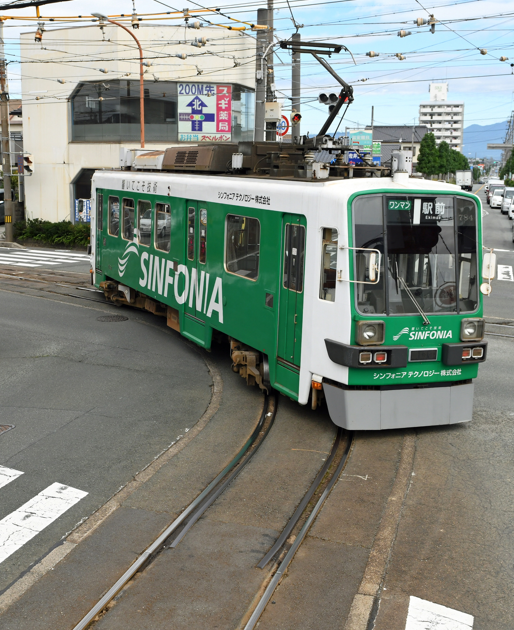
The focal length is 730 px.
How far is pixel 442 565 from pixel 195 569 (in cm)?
189

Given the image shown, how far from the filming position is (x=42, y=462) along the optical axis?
7.61 m

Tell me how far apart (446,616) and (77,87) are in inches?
1335

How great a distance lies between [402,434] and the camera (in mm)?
8507

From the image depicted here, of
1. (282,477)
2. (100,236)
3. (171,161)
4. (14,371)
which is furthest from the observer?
(100,236)

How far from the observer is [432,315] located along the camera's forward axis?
7976 millimetres

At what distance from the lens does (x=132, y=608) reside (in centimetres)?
499

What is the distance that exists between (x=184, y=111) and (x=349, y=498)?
30.2m

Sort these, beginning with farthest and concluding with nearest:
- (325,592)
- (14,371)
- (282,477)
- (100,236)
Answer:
(100,236) → (14,371) → (282,477) → (325,592)

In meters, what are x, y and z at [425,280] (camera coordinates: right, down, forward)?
(1.84, -0.38, 7.99)

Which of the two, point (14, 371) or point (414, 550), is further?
point (14, 371)

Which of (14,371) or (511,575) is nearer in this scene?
(511,575)

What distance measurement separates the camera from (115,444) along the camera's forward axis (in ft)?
26.7

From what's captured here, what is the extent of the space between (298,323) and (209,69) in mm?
28255

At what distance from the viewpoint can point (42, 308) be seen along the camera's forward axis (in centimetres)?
1667

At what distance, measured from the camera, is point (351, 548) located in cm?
586

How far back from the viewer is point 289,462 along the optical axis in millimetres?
7655

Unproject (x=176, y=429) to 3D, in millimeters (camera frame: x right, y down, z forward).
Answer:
(-956, 1353, 8694)

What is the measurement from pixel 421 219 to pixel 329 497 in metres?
3.14

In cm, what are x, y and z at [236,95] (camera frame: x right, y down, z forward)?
(-96, -1036, 3466)

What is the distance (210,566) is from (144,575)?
0.50 m

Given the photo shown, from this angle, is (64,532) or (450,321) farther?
(450,321)

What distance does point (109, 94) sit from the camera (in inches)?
1350
